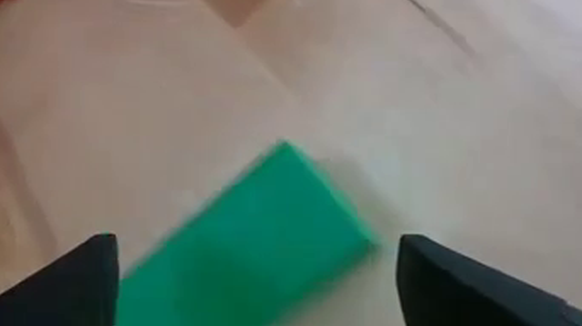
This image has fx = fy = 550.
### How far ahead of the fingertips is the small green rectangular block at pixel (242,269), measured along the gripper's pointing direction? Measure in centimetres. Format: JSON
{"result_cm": 1.5}

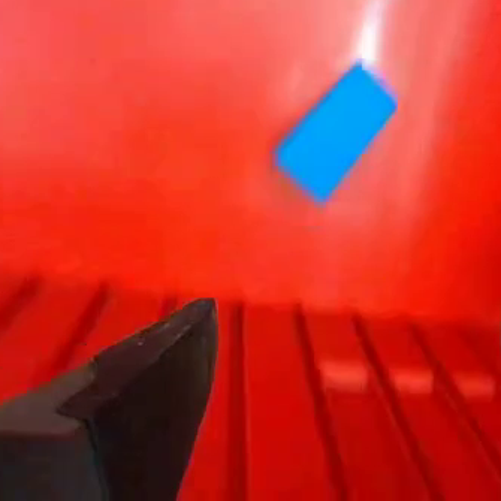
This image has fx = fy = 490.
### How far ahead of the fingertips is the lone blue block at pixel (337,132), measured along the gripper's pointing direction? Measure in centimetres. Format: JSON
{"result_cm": 13.3}

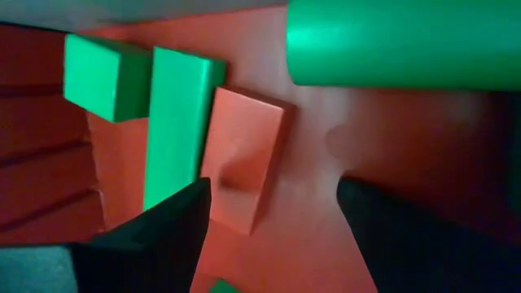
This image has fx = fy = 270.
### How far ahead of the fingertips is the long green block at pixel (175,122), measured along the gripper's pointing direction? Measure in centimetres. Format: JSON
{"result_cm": 1.8}

